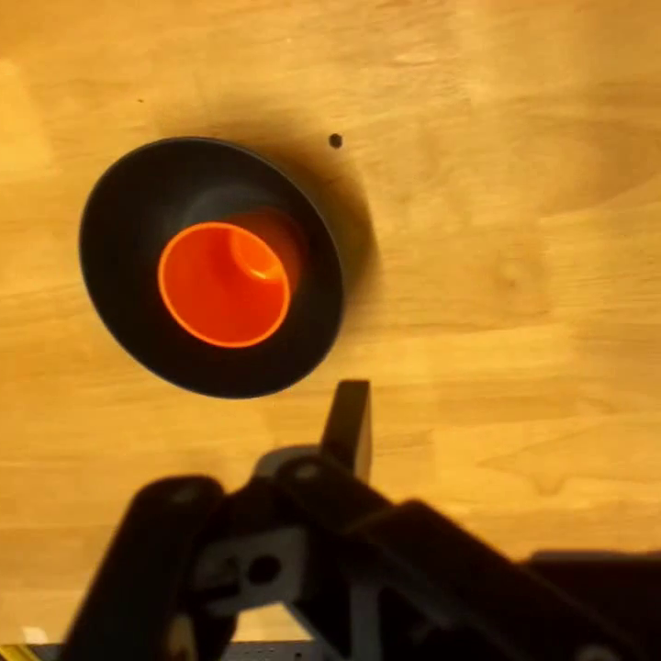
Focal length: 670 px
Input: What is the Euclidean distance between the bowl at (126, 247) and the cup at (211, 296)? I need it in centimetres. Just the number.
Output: 6.5
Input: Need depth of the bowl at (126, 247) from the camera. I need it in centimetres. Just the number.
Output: 44.8
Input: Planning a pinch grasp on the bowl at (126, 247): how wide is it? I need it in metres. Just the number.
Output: 0.171
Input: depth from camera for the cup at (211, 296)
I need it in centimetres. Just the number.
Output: 44.9
